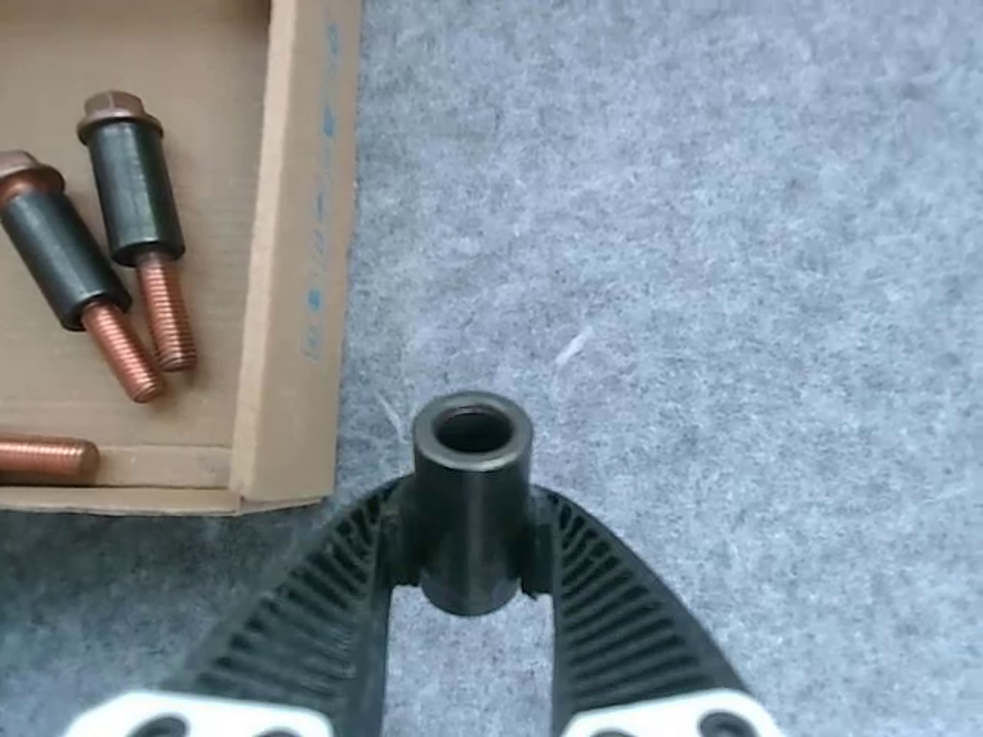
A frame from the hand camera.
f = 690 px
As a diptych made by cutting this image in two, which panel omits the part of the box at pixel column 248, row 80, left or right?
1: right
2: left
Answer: 1: right
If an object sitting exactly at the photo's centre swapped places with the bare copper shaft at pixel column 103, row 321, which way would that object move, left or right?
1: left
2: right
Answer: 1: left
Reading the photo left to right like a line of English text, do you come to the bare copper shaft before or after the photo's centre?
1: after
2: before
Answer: 2: before
